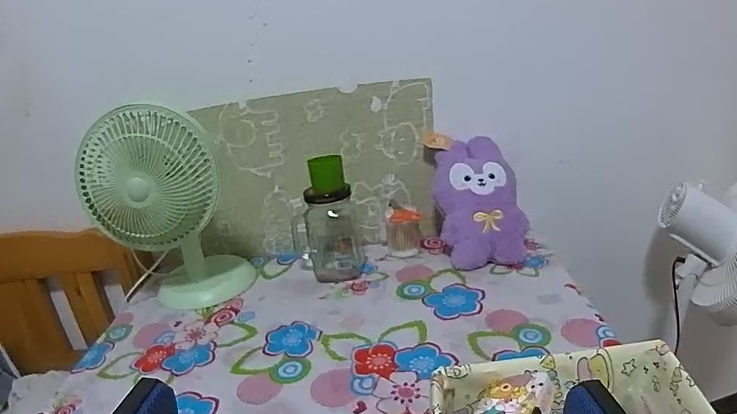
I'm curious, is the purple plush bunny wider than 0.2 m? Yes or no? no
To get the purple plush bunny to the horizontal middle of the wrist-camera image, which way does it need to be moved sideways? left
